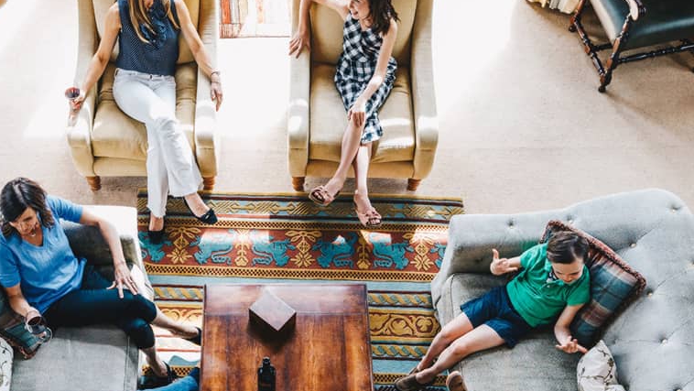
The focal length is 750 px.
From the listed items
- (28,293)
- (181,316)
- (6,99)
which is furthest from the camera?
(6,99)

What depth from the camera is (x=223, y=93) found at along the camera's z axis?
4.53 metres

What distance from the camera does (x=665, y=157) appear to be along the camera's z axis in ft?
14.9

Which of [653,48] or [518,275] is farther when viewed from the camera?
[653,48]

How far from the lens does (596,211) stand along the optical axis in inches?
130

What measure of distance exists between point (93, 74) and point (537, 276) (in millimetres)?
2392

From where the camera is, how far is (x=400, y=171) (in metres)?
4.03

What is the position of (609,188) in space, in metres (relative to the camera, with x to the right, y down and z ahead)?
(1.47, -0.03, 4.35)

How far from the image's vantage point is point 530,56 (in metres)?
5.05

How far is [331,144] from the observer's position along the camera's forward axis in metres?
3.88

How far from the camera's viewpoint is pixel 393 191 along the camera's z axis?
13.9 feet

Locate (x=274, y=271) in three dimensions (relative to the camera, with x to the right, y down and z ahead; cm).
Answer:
(-38, 39, 384)

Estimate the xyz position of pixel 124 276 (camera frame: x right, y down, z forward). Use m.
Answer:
(-0.93, 0.34, 3.10)

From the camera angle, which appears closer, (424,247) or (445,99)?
(424,247)

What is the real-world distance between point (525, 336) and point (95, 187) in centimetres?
235

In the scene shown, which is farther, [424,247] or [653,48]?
[653,48]

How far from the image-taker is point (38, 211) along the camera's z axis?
2.88 metres

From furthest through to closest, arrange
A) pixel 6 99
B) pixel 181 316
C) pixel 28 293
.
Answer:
pixel 6 99 → pixel 181 316 → pixel 28 293

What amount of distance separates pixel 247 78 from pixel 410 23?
3.71 ft

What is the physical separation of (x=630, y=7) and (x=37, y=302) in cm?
357

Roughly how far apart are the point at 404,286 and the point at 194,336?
3.59ft

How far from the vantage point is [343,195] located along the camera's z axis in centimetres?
418

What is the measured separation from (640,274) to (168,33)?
254 centimetres
